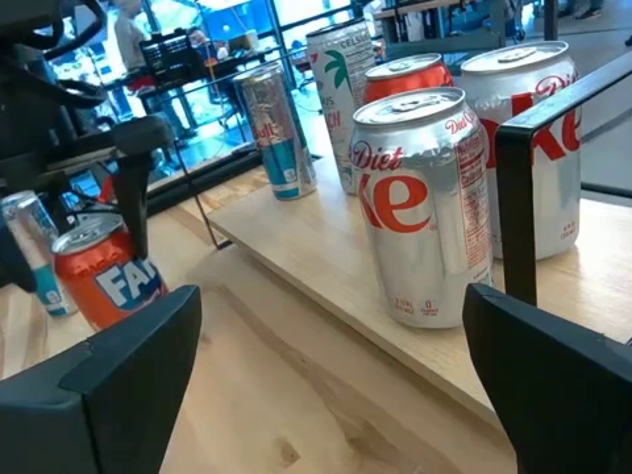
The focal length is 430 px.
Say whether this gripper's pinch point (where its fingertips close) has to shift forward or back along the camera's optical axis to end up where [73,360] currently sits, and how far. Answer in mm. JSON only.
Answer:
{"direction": "back", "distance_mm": 43}

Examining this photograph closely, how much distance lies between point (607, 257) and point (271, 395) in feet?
0.773

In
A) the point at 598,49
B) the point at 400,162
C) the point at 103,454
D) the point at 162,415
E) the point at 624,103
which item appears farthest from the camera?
the point at 598,49

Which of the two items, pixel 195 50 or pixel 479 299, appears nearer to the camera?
pixel 479 299

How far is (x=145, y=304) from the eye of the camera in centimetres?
31.3

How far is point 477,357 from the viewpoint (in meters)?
0.112

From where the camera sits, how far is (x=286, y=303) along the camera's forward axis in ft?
1.282

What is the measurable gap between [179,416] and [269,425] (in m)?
0.072

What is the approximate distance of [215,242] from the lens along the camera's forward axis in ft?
1.765

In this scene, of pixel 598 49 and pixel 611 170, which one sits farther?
pixel 598 49

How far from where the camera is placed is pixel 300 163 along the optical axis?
46.7cm

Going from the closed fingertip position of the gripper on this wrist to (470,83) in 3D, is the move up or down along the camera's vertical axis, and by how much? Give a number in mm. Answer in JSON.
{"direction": "up", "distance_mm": 101}

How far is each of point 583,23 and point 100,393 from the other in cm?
463.6

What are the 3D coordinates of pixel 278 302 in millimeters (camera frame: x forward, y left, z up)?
(396, 35, -59)

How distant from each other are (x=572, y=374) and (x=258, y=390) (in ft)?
0.858

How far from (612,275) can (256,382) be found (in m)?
0.241

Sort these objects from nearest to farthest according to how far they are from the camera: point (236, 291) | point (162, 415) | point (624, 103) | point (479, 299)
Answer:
point (162, 415)
point (479, 299)
point (236, 291)
point (624, 103)

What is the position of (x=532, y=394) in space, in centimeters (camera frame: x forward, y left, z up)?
(8.7, -4.3, -3.1)

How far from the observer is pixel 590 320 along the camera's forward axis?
235 mm

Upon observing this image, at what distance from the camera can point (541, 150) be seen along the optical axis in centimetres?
23.9

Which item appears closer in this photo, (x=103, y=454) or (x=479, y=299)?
(x=103, y=454)

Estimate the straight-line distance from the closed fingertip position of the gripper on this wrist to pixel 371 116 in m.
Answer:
0.125

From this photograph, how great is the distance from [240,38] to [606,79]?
3.211 m

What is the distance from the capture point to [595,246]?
0.936 ft

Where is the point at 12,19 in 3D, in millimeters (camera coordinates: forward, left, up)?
(199, 145, 104)

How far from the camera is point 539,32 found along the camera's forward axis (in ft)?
10.273

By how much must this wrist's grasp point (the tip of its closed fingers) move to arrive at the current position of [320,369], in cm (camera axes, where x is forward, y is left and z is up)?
(20.2, 0.4, -7.7)
